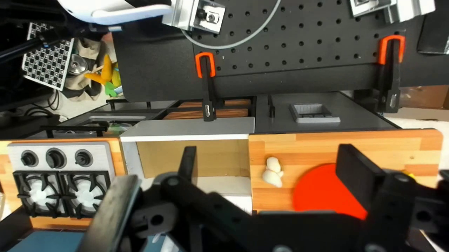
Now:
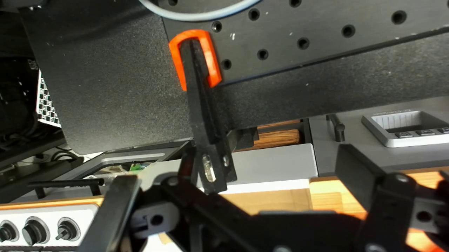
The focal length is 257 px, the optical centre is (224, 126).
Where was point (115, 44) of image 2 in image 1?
[164, 49]
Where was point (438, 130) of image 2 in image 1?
[323, 115]
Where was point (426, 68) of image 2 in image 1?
[296, 82]
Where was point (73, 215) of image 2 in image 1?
[89, 148]
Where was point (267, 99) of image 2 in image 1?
[234, 86]
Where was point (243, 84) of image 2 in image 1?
[224, 78]
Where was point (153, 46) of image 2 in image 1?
[184, 53]
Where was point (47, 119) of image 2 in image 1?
[33, 76]
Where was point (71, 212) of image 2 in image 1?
[87, 146]
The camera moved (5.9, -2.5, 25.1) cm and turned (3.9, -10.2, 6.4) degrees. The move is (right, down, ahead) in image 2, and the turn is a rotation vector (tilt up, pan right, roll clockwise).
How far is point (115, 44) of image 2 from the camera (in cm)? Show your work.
Match in image 1: (164, 49)
Lens distortion: small
With the camera's turn undone = (164, 49) rotated by (-3.9, 10.2, -6.4) degrees = (204, 74)
Parallax in x = 204 - 115 = 89 px
Pixels from centre = 204 - 224 = -20 px
Depth = (focal length · move right - pixels from centre · move ahead) / parallax = (257 · 5.9 - (-20) · 25.1) / 89 = (1516.3 - (-502)) / 89 = 2018.3 / 89 = 22.7 cm
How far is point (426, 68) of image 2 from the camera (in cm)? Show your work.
Match in image 1: (296, 82)
Lens distortion: small
With the camera's turn undone = (296, 82) rotated by (-3.9, 10.2, -6.4) degrees = (342, 87)
Parallax in x = 342 - 426 = -84 px
Pixels from centre = 342 - 224 = 118 px
Depth = (focal length · move right - pixels from centre · move ahead) / parallax = (257 · 5.9 - 118 · 25.1) / (-84) = (1516.3 - 2961.8) / (-84) = -1445.5 / (-84) = 17.2 cm
